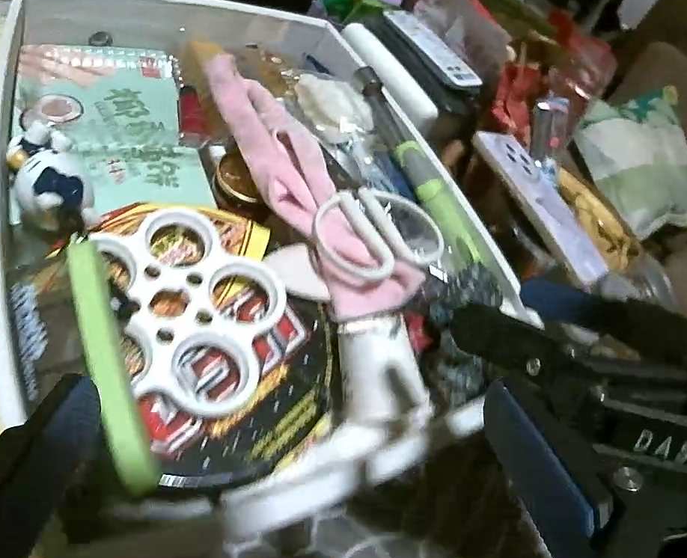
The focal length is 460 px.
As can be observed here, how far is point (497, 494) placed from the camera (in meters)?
0.330

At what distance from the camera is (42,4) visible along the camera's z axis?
0.853ft

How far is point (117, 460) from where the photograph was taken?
0.459 feet

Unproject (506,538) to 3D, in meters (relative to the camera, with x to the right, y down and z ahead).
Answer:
(0.134, 0.206, 0.310)

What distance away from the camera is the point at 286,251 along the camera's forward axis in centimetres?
26.3

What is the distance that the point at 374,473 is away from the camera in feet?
0.585

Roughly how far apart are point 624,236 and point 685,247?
3.035 ft

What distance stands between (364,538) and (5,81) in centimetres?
35.6

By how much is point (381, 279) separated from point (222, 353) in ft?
0.317

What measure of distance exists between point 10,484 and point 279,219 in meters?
0.246

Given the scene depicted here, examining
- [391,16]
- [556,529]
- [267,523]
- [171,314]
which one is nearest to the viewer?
[556,529]

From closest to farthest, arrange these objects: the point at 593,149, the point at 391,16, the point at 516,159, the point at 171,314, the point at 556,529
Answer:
the point at 556,529
the point at 171,314
the point at 516,159
the point at 391,16
the point at 593,149

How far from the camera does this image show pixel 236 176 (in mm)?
297

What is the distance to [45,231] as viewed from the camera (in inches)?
8.09

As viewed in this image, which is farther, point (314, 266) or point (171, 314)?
point (314, 266)

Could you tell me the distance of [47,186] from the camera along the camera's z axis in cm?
18.4

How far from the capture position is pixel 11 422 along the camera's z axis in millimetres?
119

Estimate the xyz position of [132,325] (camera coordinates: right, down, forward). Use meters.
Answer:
(-0.093, 0.022, 0.190)

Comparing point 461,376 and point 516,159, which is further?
point 516,159

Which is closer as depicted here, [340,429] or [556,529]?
[556,529]

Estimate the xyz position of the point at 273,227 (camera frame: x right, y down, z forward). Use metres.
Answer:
(-0.044, -0.033, 0.289)

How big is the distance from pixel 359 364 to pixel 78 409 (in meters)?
0.149

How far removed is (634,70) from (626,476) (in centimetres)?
171.8
